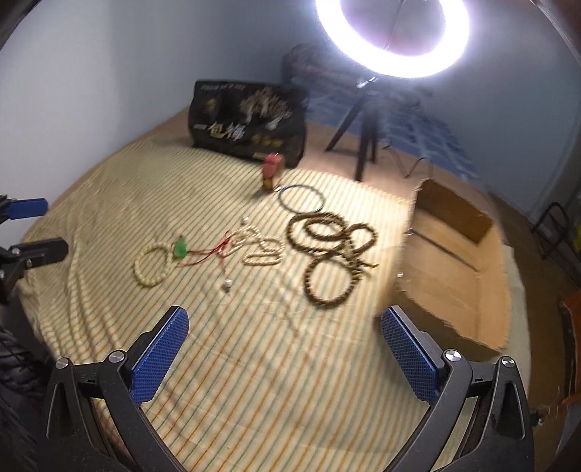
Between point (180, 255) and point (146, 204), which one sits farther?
point (146, 204)

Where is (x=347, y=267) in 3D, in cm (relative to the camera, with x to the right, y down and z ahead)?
(6.9, 3.8, 26.9)

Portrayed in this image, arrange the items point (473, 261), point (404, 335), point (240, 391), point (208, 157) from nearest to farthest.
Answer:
point (404, 335) < point (240, 391) < point (473, 261) < point (208, 157)

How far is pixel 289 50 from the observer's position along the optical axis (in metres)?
0.952

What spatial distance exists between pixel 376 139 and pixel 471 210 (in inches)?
9.53

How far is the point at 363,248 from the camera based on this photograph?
11.31 inches

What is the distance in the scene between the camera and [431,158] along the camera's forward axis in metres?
0.600

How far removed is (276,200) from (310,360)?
228 mm

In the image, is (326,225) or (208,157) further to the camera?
(208,157)

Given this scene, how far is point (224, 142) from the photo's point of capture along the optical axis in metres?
0.397

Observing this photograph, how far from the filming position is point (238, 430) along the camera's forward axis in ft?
0.462

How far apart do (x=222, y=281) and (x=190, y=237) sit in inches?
3.19

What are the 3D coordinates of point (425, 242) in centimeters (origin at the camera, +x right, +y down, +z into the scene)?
(20.7, 0.9, 30.7)

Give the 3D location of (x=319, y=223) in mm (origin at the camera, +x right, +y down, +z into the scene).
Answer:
(40, -17, 316)

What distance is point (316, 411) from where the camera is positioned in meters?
0.160

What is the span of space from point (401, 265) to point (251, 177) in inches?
10.65

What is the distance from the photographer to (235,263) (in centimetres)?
25.8

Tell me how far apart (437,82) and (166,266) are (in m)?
1.752

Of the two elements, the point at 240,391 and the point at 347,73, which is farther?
the point at 347,73

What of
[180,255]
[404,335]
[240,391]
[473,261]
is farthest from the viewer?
[473,261]

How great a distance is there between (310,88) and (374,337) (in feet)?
3.800

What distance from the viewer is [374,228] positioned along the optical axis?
0.322 meters

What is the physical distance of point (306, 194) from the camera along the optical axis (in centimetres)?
35.7
